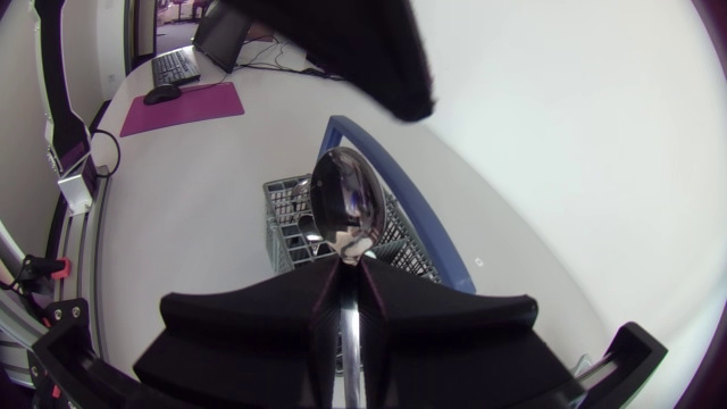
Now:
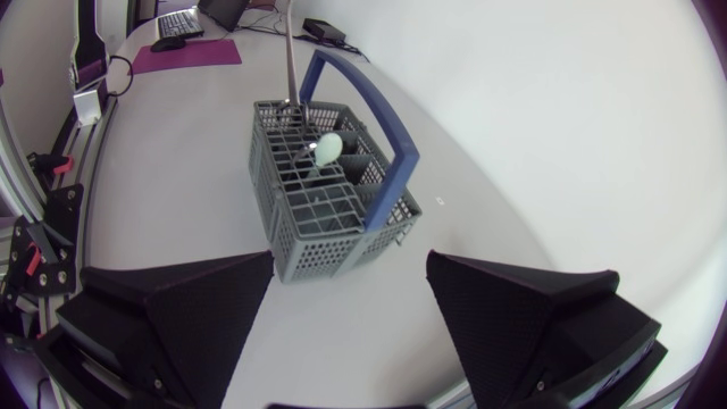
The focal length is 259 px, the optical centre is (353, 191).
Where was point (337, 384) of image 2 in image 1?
out of view
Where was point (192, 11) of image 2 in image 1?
[187, 50]
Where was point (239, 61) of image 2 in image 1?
[241, 111]
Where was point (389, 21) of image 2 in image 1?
hidden
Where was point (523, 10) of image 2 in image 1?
[545, 27]
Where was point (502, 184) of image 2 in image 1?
[535, 221]
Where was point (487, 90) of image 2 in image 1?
[514, 120]
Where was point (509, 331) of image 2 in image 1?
on the gripper
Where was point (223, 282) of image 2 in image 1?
on the gripper
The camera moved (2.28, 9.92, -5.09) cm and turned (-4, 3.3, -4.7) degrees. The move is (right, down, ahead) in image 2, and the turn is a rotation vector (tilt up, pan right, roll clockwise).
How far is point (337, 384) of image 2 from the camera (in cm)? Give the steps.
Same point in image 1: out of view, so can't triangulate
Estimated depth ≈ 22.9 cm
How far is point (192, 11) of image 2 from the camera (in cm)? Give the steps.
Same point in image 1: (187, 50)
Lens distortion: too large to triangulate
Estimated depth ≈ 84.7 cm
